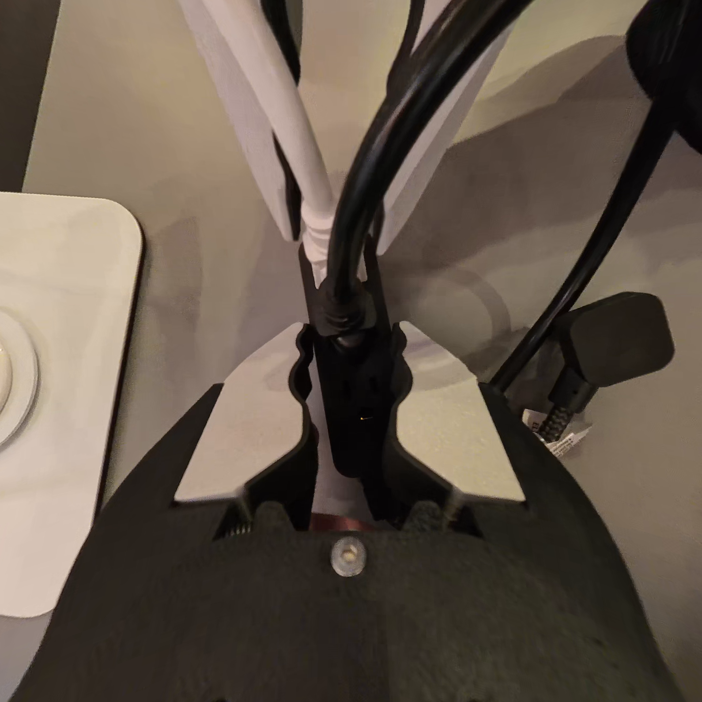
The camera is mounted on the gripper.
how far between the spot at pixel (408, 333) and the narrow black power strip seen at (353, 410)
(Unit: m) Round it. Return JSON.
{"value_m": 0.04}

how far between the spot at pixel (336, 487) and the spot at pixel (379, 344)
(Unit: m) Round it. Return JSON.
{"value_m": 0.08}

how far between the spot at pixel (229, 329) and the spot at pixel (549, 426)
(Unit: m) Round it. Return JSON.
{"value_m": 0.17}

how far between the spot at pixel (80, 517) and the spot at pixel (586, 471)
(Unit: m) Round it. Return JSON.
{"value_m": 0.27}

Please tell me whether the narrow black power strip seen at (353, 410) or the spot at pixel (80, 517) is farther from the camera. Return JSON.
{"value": "spot at pixel (80, 517)"}

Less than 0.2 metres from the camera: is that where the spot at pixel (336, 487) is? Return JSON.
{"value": true}

